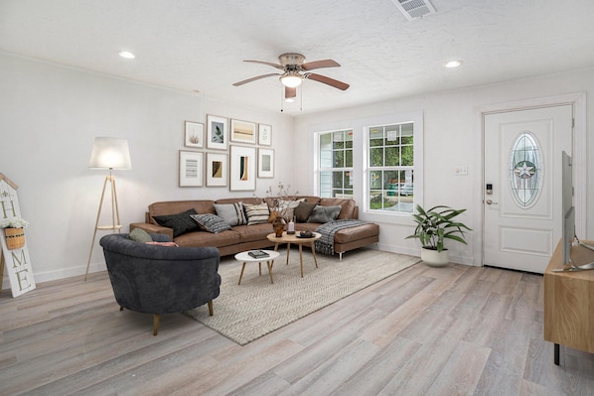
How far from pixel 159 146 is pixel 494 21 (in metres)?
4.27

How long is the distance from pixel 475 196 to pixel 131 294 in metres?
4.35

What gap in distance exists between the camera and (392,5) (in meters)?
2.43

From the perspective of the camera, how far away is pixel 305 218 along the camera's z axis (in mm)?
5676

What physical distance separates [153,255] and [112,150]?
6.79 feet

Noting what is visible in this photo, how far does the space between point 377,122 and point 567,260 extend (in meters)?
3.81

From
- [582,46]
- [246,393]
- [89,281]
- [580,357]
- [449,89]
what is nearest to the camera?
[246,393]

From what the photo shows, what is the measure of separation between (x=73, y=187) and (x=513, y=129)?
5.67m

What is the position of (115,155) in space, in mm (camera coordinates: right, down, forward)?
(-2143, -505, 3767)

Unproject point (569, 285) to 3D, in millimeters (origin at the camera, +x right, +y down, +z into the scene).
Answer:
(1682, 539, 1932)

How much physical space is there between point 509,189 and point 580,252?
1786 millimetres

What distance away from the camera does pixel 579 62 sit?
3.49 m

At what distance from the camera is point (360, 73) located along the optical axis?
3967 mm

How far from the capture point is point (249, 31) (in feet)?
9.36

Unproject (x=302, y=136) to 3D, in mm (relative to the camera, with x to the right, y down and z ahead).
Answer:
(116, -1285, 6609)

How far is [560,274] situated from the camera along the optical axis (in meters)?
1.97

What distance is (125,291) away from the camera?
250 centimetres

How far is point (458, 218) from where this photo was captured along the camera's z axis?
15.1 ft

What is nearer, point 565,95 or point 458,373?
point 458,373

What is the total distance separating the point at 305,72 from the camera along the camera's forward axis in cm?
334

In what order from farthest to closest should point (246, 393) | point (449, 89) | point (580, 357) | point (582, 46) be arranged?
point (449, 89), point (582, 46), point (580, 357), point (246, 393)

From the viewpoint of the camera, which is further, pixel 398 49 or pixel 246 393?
pixel 398 49

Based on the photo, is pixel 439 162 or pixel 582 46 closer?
pixel 582 46
